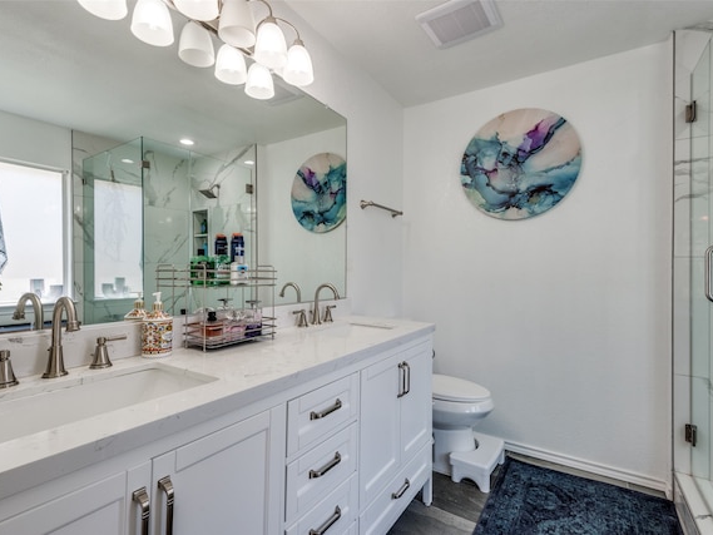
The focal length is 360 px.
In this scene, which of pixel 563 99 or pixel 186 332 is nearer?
pixel 186 332

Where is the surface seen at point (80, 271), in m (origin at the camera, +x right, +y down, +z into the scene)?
(-0.77, 0.01, 1.01)

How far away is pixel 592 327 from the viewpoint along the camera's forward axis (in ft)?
6.67

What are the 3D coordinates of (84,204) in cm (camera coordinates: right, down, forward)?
(-76, -17, 101)

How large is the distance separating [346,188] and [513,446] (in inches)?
72.7

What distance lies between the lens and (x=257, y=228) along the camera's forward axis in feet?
5.14

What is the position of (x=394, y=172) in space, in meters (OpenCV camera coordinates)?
(0.26, -0.67, 2.56)

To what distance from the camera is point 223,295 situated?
1.41 m

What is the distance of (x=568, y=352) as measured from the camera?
209 centimetres

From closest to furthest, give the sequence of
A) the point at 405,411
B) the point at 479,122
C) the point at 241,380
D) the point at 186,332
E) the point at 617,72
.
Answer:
the point at 241,380 → the point at 186,332 → the point at 405,411 → the point at 617,72 → the point at 479,122

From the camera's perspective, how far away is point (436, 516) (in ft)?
5.44

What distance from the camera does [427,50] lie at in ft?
6.52

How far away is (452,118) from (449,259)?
37.8 inches

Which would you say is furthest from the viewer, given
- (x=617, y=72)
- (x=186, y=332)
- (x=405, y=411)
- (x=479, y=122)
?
(x=479, y=122)

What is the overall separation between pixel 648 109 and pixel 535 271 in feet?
3.27

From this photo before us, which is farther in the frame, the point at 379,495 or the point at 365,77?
the point at 365,77

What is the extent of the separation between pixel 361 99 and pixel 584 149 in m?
1.31

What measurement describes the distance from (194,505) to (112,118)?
3.50ft

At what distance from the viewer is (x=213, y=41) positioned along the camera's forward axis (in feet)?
4.56

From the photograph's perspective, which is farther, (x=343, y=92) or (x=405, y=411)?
(x=343, y=92)

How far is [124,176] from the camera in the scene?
3.63 ft

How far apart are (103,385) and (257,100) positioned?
3.98ft

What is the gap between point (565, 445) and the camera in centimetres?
209
